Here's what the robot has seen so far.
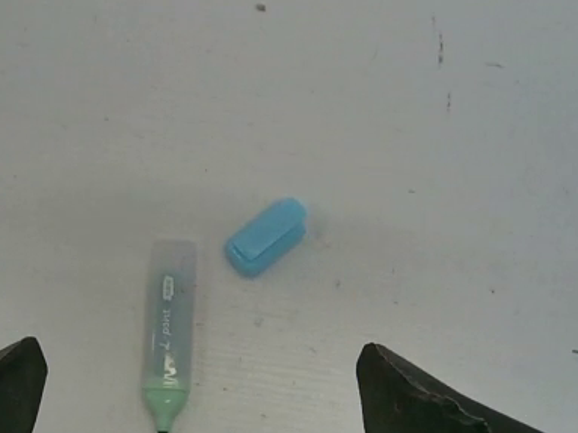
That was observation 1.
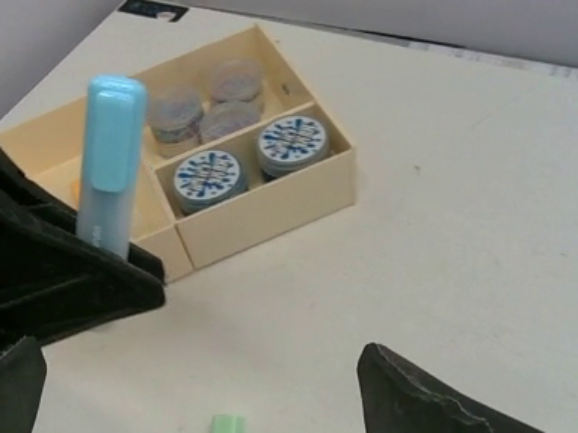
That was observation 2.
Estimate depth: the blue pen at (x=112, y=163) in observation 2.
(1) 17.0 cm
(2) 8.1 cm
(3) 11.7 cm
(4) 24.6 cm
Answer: 4
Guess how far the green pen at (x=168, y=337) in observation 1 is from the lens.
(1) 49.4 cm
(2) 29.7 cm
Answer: 2
